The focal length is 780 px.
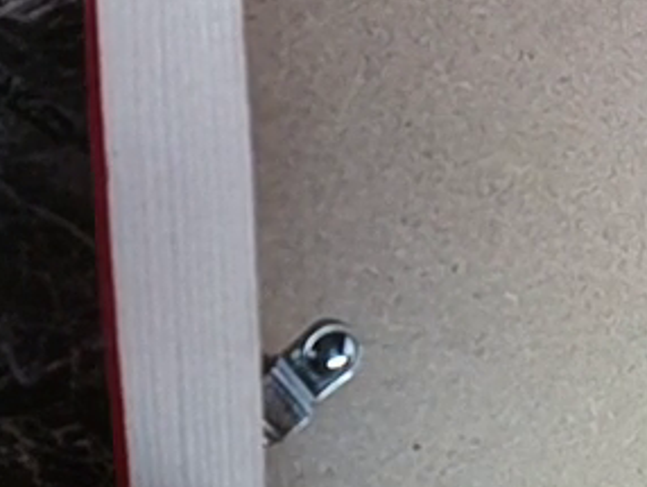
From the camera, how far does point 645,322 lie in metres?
0.125

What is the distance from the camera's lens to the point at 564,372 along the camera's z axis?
119 millimetres

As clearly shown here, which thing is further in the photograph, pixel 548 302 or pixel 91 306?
pixel 548 302

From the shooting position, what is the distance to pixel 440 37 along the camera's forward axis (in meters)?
0.108

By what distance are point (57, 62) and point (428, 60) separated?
5.1cm

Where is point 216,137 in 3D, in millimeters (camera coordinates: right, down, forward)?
(-12, -12, 87)

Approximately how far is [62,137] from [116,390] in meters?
0.032

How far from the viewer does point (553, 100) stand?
0.115 meters

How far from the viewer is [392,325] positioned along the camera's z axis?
0.356 ft

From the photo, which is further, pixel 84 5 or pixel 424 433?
pixel 424 433

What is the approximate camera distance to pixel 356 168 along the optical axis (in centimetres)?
10.5

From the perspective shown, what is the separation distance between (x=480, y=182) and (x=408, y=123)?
1.4cm

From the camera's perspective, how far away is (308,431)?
0.348 feet

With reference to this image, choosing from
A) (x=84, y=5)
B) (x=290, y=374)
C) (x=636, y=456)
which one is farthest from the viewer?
(x=636, y=456)

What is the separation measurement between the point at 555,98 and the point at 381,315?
0.043 metres

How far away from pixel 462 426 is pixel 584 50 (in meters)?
0.060

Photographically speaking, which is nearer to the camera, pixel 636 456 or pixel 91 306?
pixel 91 306

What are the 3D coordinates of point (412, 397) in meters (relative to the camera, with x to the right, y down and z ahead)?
(0.013, 0.022, 0.110)

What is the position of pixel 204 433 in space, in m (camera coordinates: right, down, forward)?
(-0.013, 0.022, 0.088)

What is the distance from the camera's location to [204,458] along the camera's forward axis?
3.48 inches

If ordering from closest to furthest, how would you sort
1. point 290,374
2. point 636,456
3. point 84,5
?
point 84,5 → point 290,374 → point 636,456

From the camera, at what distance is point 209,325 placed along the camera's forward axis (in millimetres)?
88
